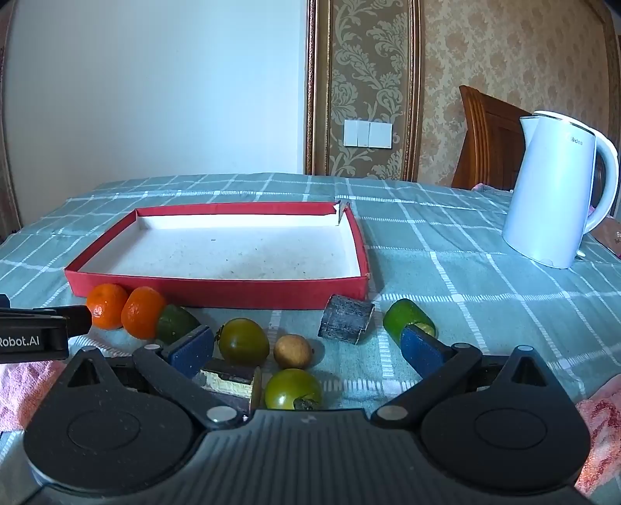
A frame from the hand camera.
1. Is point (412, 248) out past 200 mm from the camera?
yep
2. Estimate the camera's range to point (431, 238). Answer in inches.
15.5 in
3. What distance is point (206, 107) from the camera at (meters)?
0.811 m
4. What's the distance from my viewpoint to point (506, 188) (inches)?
39.3 in
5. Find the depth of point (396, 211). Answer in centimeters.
48.1 cm
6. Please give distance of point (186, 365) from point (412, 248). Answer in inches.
13.0 in
